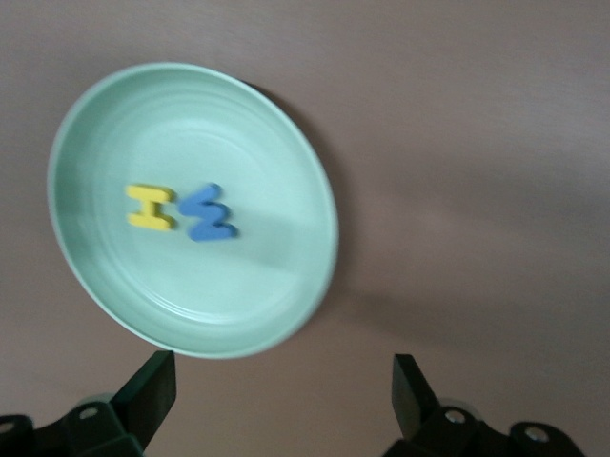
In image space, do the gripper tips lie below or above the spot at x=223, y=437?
In the camera image, the gripper tips are above the spot at x=223, y=437.
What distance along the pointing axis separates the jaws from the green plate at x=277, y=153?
8.2 centimeters in the pointing direction.
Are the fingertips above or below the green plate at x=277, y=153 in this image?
The fingertips appear below the green plate at x=277, y=153 in the image.
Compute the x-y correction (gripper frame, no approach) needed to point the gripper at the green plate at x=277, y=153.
Move 0.9 centimeters to the left and 10.6 centimeters up.
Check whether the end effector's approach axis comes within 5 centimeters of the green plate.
no
